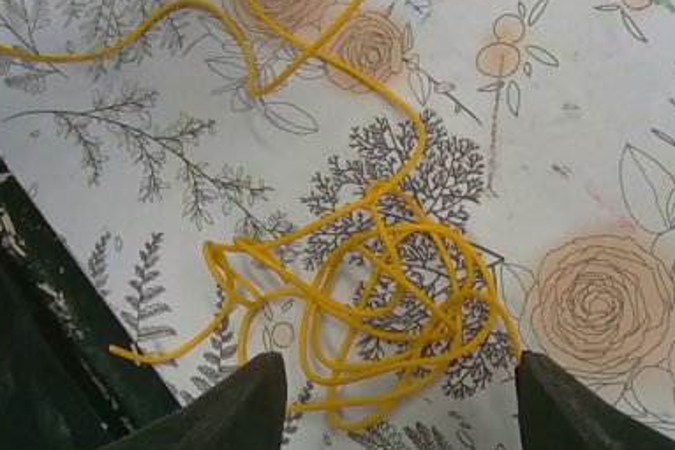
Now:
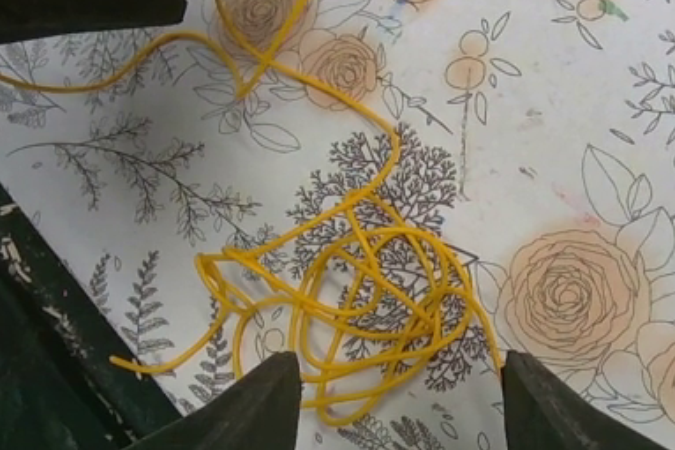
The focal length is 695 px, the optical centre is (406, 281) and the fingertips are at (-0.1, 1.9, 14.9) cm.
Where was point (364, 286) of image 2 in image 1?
[381, 282]
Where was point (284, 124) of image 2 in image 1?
[302, 104]
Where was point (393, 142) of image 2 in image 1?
[418, 129]
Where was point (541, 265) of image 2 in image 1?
[571, 271]
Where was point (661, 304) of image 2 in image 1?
out of view
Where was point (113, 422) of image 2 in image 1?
[109, 409]
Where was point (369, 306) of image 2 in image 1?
[386, 304]
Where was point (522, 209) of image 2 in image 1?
[553, 209]
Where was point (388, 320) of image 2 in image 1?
[405, 320]
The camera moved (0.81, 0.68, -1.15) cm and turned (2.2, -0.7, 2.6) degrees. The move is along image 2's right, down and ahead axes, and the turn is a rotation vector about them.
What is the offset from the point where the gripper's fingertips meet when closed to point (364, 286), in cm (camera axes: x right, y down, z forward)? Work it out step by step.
In image 1: (381, 282)
Lens distortion: small
With the camera's turn undone = (381, 282) rotated by (-2.2, 0.7, -2.6) degrees = (390, 310)
Shift in x = 390 − 364 = 26 px
Pixels from centre = 390 − 406 = -16 px
Depth = (focal length × move right − pixels from centre × move ahead) / shift = (695 × 0.81 − (-16) × (-1.15)) / 26 = (562.95 − 18.4) / 26 = 544.55 / 26 = 20.9 cm
Right of the camera = (x − centre x) × depth / focal length = (364 − 406) × 20.9 / 695 = -1.3 cm
Down from the camera = (y − centre y) × depth / focal length = (286 − 281) × 20.9 / 695 = 0.2 cm
From the fingertips = (right, down, depth) − fingertips = (-1.3, 0.2, 20.9) − (-0.1, 1.9, 14.9) = (-1.2, -1.7, 6.0) cm
Between the fingers? no
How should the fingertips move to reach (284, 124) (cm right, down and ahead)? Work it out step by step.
In image 1: (302, 104)
Lens distortion: small
With the camera's turn undone = (302, 104) rotated by (-2.2, 0.7, -2.6) degrees = (304, 137)
Shift in x = 304 − 284 = 20 px
Pixels from centre = 304 − 406 = -102 px
Depth = (focal length × move right − pixels from centre × move ahead) / shift = (695 × 0.81 − (-102) × (-1.15)) / 20 = (562.95 − 117.3) / 20 = 445.65 / 20 = 22.3 cm
Right of the camera = (x − centre x) × depth / focal length = (284 − 406) × 22.3 / 695 = -3.9 cm
Down from the camera = (y − centre y) × depth / focal length = (124 − 281) × 22.3 / 695 = -5.0 cm
From the fingertips = (right, down, depth) − fingertips = (-3.9, -5.0, 22.3) − (-0.1, 1.9, 14.9) = (-3.8, -6.9, 7.4) cm
Between the fingers? no
